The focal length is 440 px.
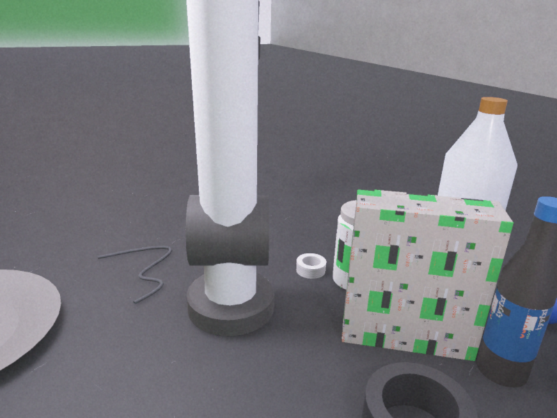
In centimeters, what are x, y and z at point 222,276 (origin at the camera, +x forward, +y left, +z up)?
(59.0, 7.5, -8.9)

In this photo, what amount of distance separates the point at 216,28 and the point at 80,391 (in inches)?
16.90

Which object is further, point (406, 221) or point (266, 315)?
point (266, 315)

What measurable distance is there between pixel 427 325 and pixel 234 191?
296 mm

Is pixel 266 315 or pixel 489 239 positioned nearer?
pixel 489 239

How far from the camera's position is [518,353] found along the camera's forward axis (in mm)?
514

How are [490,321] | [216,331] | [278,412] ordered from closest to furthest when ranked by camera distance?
[278,412] → [490,321] → [216,331]

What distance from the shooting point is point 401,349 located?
0.586 meters

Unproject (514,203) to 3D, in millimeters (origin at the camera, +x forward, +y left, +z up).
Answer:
(1049, -557, 14)

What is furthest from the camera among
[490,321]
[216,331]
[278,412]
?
[216,331]

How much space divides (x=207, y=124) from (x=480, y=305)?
15.34 inches

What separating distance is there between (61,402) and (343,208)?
0.443m

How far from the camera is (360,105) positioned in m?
2.026

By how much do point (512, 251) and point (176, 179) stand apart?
0.773 metres

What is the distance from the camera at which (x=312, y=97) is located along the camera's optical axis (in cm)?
217.7

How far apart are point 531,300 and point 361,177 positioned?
71.5cm

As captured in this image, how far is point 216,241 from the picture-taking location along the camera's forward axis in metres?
0.555

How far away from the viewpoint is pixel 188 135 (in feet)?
4.912

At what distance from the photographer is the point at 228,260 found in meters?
0.571

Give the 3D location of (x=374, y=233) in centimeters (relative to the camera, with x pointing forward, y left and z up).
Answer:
(52.4, -11.3, -2.8)

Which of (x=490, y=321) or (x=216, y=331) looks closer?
(x=490, y=321)

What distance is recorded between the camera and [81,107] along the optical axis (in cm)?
183.1

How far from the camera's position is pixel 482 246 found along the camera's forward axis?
0.507 metres
